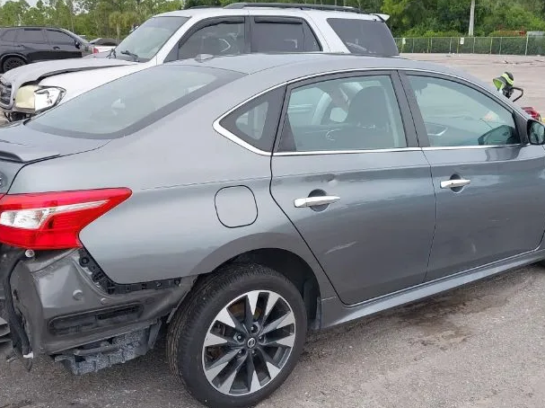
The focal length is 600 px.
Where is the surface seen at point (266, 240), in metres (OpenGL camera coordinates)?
(-0.03, -0.17, -2.83)

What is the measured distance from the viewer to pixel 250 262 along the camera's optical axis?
293 centimetres

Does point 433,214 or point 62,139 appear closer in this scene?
point 62,139

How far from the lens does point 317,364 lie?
11.3 ft

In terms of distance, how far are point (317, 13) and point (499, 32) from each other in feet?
215

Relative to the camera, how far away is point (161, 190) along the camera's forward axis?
8.60 ft

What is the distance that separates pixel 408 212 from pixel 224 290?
1.19 meters

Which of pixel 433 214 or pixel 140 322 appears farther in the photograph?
pixel 433 214

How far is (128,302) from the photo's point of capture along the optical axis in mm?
2589

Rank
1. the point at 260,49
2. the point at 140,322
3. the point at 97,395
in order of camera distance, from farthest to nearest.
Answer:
the point at 260,49, the point at 97,395, the point at 140,322

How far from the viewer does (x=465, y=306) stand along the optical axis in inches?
164

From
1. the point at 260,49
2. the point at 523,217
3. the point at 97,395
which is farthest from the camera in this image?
the point at 260,49

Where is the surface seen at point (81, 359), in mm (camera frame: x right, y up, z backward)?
(-836, -683, -2664)

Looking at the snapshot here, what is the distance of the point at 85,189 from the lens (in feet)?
8.21

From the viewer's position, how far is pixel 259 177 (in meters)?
2.86

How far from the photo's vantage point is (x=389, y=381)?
3254mm

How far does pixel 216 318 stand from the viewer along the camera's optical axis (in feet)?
9.13

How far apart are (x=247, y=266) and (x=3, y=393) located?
1469 mm

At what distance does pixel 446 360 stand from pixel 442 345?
0.19m

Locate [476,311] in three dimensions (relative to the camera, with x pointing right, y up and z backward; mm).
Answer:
(1411, -743, -4074)

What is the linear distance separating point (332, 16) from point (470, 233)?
5.38 meters

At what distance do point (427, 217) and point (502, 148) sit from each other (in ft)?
2.94

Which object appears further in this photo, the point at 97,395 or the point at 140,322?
the point at 97,395
